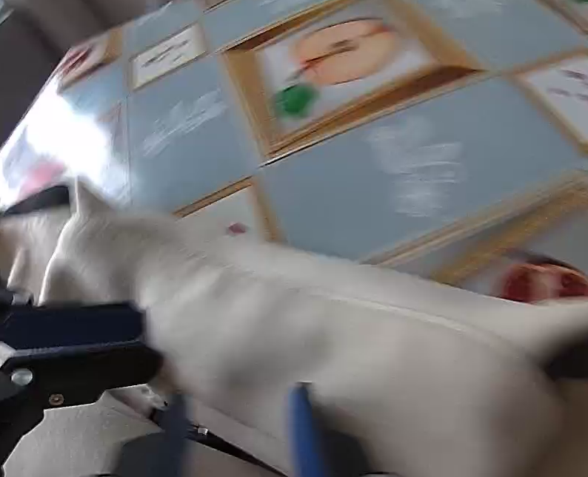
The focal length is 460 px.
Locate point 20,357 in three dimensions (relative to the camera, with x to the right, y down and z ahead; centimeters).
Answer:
(-8.6, 3.6, 12.1)

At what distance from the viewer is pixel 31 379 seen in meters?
0.116

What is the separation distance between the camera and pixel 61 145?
1.005 feet

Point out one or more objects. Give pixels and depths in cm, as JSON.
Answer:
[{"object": "cream garment", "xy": [389, 350], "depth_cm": 12.2}]

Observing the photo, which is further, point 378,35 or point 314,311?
point 378,35

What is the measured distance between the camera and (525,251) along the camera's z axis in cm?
16.0

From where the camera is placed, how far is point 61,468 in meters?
0.143

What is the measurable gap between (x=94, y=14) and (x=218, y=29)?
4.733 ft

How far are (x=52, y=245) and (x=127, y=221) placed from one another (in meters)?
0.072

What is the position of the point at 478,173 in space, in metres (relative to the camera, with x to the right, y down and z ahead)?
(0.081, -0.030, 0.187)

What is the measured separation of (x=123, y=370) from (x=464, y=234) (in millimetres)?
137

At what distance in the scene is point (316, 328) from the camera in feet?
0.442

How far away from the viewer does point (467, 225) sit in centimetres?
17.4

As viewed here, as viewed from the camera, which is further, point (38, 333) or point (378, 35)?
point (378, 35)

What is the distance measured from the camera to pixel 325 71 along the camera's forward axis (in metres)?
0.254

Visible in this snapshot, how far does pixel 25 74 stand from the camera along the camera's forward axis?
1164mm

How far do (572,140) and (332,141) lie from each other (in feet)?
0.389
